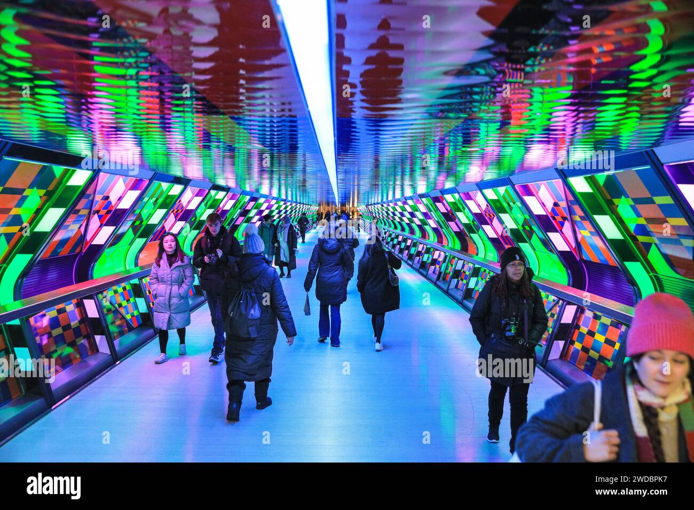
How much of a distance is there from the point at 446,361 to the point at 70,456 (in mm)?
4106

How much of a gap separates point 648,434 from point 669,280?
4.03m

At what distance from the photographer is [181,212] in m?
9.98

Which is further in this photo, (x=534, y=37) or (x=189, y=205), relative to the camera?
(x=189, y=205)

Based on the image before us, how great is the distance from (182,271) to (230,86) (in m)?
3.74

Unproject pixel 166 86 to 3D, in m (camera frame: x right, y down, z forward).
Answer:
(-0.89, -0.83, 2.31)

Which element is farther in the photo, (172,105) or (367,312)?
(367,312)

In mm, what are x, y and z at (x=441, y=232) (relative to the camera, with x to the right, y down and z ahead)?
(2816, -674, 13953)

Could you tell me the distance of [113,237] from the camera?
7.75m

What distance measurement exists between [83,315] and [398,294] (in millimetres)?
3969

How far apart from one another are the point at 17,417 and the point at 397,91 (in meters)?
4.14

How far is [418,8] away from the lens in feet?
4.41

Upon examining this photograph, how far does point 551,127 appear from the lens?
3.31m

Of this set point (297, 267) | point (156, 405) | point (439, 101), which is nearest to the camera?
point (439, 101)

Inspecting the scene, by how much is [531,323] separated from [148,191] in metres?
6.37

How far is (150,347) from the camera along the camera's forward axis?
254 inches

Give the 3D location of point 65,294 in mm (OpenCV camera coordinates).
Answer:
(-3198, 452, 5332)

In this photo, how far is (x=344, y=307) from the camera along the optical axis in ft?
30.3

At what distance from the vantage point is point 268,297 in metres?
4.19

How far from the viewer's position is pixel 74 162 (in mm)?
5289

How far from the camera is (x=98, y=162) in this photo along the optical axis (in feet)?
18.8
